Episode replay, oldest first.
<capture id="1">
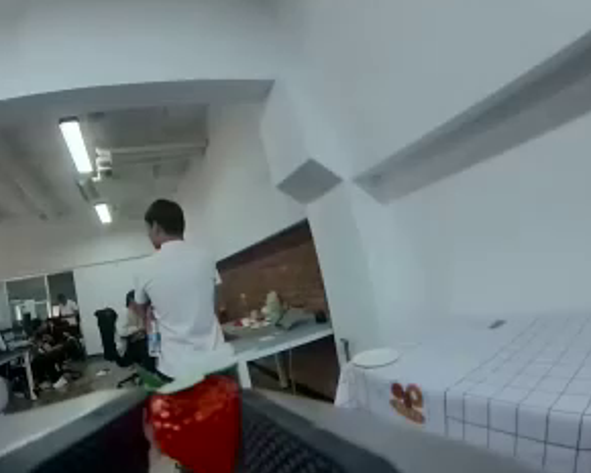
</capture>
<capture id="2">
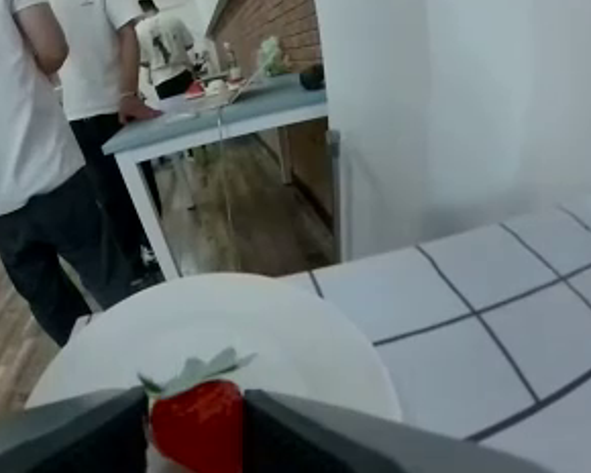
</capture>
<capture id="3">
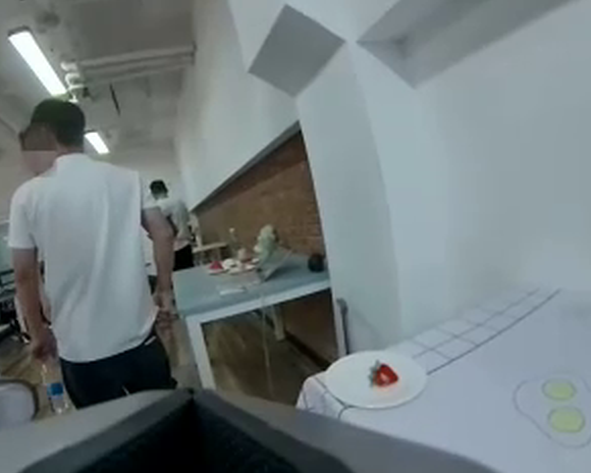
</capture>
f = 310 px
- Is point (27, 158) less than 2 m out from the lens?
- yep
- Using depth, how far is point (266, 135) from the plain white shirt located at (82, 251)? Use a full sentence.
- The straight-line distance between point (266, 135) and the plain white shirt located at (82, 251) is 1.16 m.
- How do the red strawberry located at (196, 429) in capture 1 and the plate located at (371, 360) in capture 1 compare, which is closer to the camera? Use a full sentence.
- Between the red strawberry located at (196, 429) in capture 1 and the plate located at (371, 360) in capture 1, the one closer to the camera is the red strawberry.
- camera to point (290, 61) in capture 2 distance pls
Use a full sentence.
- The camera sees point (290, 61) in capture 2 at a depth of 1.47 m.
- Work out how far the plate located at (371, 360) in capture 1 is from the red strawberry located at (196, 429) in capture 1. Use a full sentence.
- The real-world distance between the plate located at (371, 360) in capture 1 and the red strawberry located at (196, 429) in capture 1 is approximately 1.02 m.
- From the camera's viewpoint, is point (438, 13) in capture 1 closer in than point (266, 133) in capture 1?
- yep
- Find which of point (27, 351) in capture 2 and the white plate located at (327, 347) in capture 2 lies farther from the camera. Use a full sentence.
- Between the white plate located at (327, 347) in capture 2 and point (27, 351) in capture 2, the one that lies farther from the camera is point (27, 351) in capture 2.
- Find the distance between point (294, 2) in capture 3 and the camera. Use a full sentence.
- Seen from the camera, point (294, 2) in capture 3 lies at a depth of 0.77 m.
